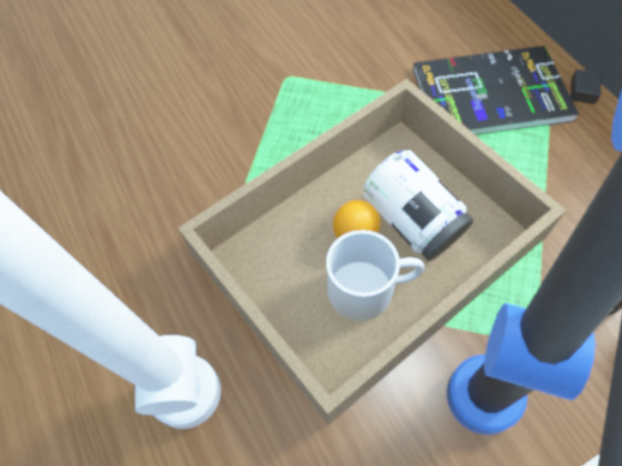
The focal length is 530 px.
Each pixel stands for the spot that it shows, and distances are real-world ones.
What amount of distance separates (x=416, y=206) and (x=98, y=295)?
1.333 feet

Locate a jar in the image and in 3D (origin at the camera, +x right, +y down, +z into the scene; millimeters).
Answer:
(417, 205), at (134, -34, 659)

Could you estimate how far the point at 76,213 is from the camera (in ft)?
2.582

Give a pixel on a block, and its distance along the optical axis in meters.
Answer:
(585, 86), 0.839 meters

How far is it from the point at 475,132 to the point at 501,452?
473mm

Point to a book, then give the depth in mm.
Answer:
(499, 90), 851 mm

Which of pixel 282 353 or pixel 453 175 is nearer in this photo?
pixel 282 353

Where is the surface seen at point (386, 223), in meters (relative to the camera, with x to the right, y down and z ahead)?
(0.109, -0.013, 0.753)

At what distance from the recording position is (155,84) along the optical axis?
2.980 feet

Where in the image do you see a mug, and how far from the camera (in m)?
(364,273), 0.711 m

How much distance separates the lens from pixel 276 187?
738 mm

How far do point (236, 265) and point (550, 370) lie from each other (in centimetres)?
43.3

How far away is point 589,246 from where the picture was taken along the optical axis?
1.115 feet

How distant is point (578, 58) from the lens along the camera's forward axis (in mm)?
1111

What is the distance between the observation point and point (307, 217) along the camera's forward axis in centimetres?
76.3

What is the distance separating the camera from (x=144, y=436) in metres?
0.627

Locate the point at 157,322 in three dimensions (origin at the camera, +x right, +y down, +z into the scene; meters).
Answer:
(-0.201, 0.119, 0.698)

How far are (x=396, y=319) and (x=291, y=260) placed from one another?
16.4cm

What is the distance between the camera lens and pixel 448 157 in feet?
2.600
